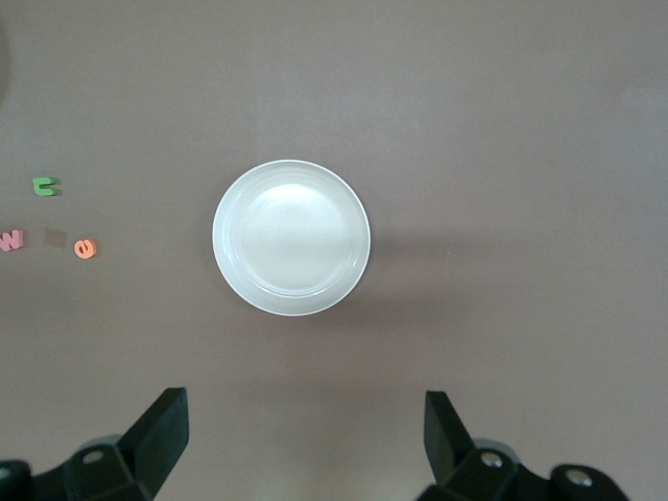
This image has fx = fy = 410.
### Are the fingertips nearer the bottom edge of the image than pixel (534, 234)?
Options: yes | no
yes

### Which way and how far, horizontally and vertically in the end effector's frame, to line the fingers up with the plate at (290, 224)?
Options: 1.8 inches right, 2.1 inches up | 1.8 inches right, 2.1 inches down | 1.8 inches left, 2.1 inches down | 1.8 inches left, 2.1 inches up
1.8 inches left, 2.1 inches up

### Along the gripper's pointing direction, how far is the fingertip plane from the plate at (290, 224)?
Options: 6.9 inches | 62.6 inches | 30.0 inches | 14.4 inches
14.4 inches

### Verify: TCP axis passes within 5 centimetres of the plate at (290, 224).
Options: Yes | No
No

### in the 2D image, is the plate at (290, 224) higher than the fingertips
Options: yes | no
yes

